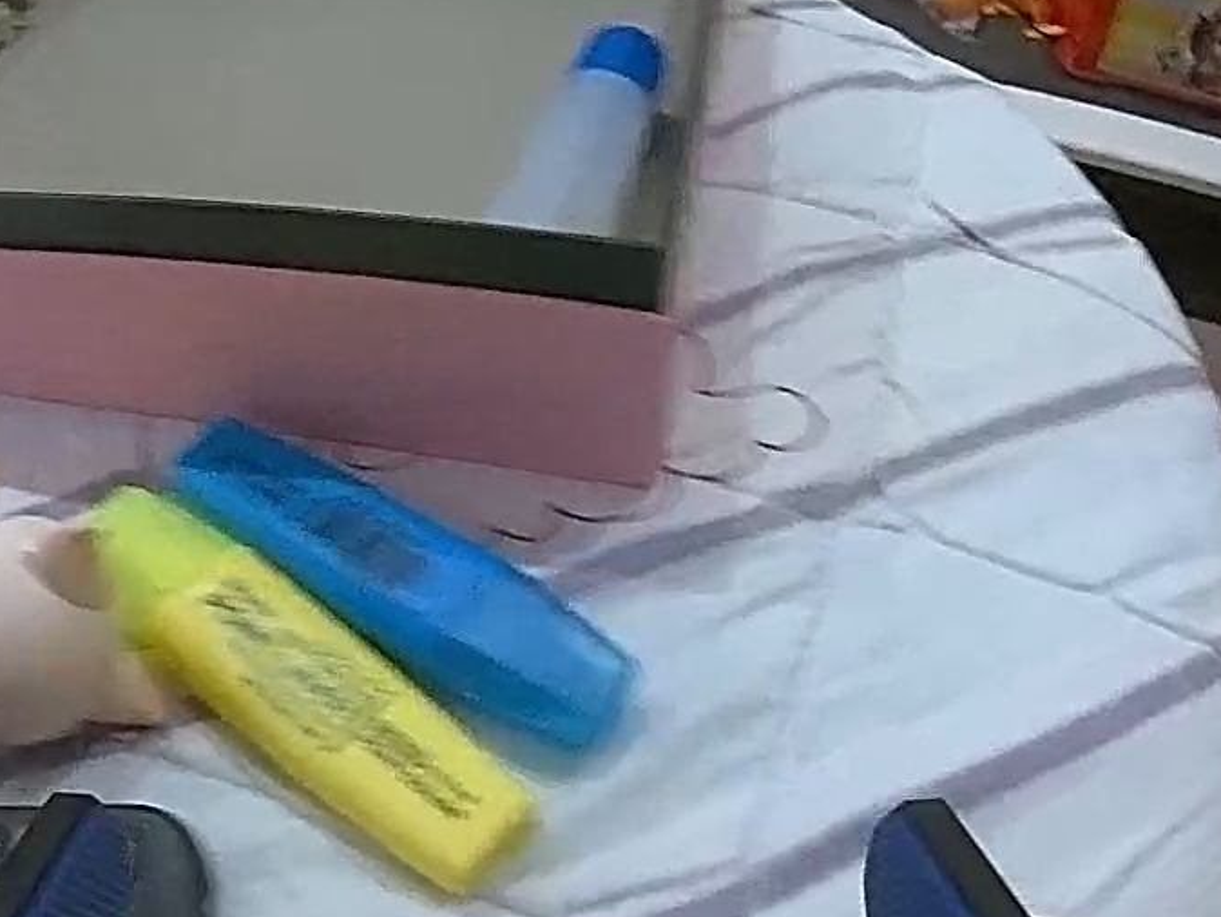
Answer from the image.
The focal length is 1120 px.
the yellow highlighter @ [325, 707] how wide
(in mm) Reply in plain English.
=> My estimate is 25 mm.
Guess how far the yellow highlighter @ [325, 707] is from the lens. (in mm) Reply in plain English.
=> 181 mm.
